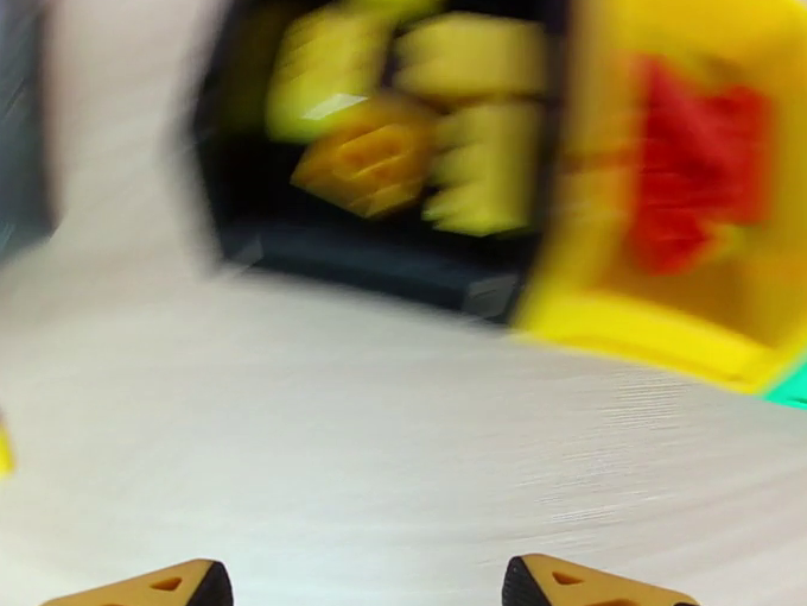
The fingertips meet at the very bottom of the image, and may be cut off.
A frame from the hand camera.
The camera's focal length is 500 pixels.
[request] Is the gripper lined up with the black bin @ (367, 262) to within 10 millimetres?
A. Yes B. No
[reply] B. No
[request] By how much should the gripper move forward to bring its tips level with the black bin @ (367, 262)?
A. 33 millimetres B. 104 millimetres C. 58 millimetres
[reply] B. 104 millimetres
